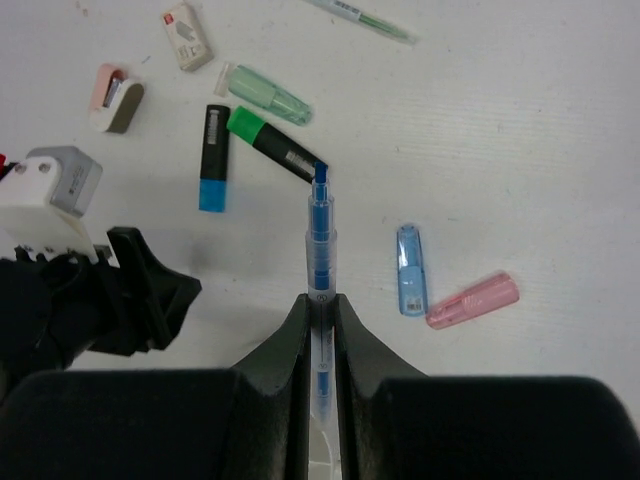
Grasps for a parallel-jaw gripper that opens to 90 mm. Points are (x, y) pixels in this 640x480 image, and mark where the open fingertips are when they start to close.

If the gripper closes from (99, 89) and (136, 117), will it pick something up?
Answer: Yes

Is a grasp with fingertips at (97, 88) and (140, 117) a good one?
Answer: Yes

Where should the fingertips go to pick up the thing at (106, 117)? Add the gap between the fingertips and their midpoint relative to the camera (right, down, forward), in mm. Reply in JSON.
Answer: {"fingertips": [[103, 137], [136, 68]], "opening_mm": 82, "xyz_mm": [-219, -150, 409]}

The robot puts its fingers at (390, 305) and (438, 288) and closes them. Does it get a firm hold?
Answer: Yes

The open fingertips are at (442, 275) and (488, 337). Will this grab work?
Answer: Yes

